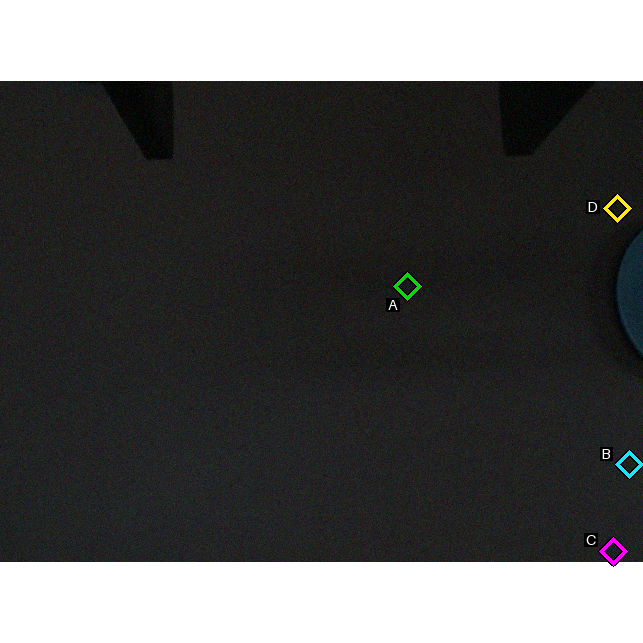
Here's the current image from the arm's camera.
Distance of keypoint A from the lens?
60.8 cm
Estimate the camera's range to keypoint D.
64.4 cm
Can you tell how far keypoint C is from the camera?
56.7 cm
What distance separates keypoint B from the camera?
58.7 cm
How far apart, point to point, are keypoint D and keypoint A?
25.9 cm
